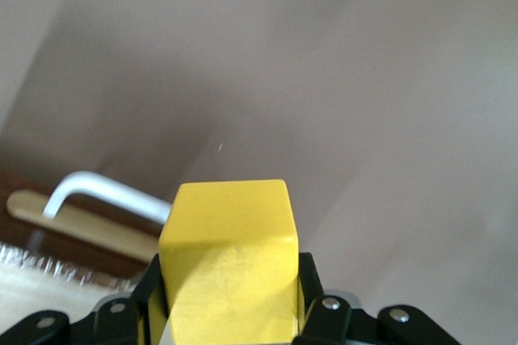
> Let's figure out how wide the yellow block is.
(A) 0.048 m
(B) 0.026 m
A
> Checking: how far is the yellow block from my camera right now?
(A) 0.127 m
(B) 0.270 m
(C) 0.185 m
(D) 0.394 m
A
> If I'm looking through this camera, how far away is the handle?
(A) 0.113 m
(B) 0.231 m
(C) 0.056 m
B
